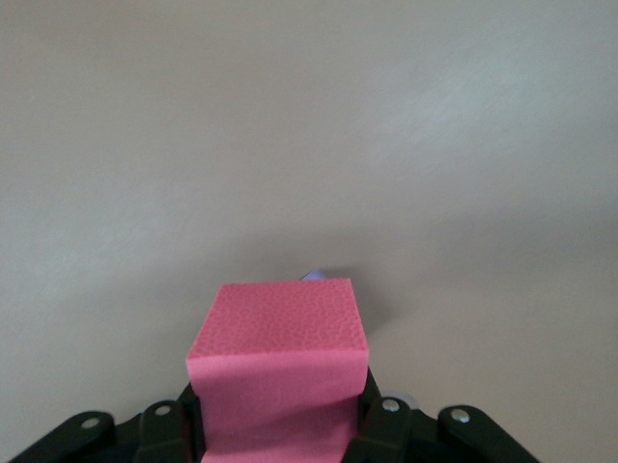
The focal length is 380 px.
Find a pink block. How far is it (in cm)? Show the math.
Location: (277, 359)
Edge pixels: (188, 370), (366, 370)
Size in the image = 366 − 188 = 178 px
Actual size ≈ 5.5 cm
Distance from the camera = focal length × actual size ÷ size in the image = 380 × 5.5 ÷ 178 = 11.7 cm
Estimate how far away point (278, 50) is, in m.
0.326
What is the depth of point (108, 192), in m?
0.361
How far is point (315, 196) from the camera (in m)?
0.342
